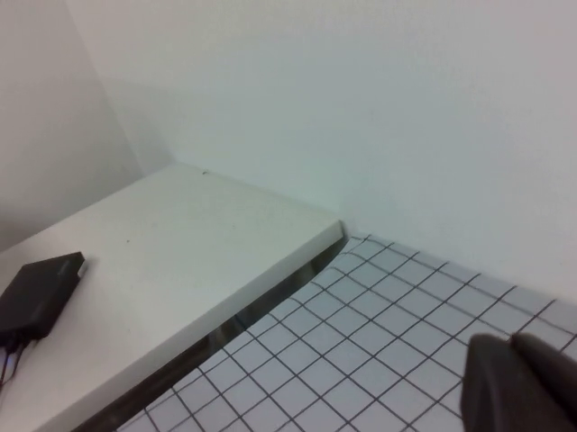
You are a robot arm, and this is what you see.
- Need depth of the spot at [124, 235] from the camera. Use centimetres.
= 97.7
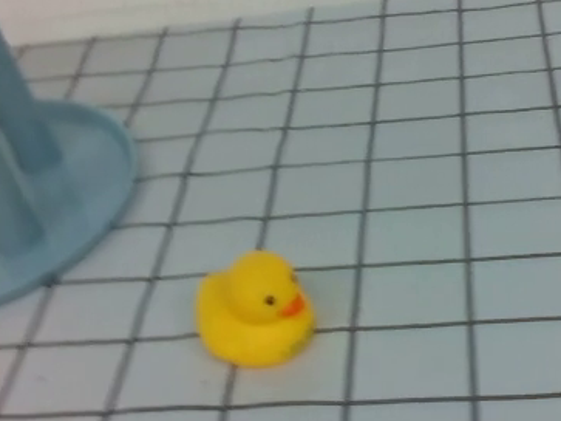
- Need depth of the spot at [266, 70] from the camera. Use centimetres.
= 52.1
